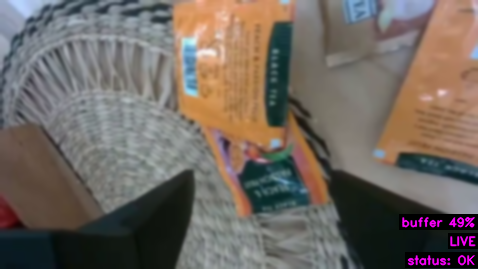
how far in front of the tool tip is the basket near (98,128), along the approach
Roughly 9.1 centimetres ahead of the tips.
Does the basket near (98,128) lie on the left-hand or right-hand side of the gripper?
Looks like left.
